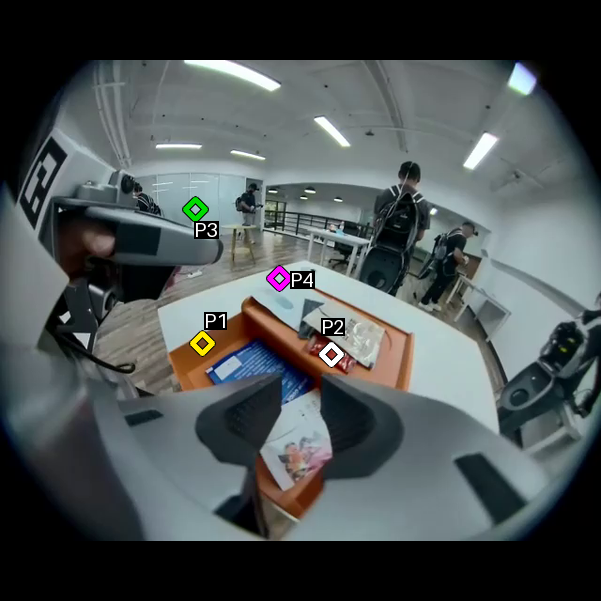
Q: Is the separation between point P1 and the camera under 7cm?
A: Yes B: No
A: B: No
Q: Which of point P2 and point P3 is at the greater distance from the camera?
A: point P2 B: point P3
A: B: point P3
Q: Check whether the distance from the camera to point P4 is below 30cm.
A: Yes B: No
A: B: No
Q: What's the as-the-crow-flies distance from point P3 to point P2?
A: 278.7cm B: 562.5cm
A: B: 562.5cm
